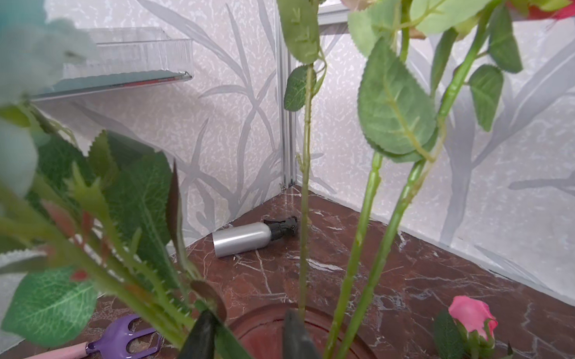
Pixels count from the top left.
[request] Please determine whether the silver spray bottle @ (x=245, y=237) is closer to the camera than the purple hand fork @ (x=107, y=344).
[reply] no
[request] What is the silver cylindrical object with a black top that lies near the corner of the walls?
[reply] A spray bottle
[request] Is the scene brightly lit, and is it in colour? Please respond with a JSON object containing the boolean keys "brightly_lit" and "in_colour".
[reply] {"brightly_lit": true, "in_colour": true}
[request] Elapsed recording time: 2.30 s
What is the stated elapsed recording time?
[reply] 2.30 s
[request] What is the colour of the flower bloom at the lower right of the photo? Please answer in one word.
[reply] Pink
[request] What's the distance between the purple hand fork @ (x=107, y=344) and the silver spray bottle @ (x=245, y=237)? A rough figure will do.
[reply] In the real scene, the purple hand fork @ (x=107, y=344) and the silver spray bottle @ (x=245, y=237) are separated by 0.26 m, point to point.
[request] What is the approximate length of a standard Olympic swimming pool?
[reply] 50 metres
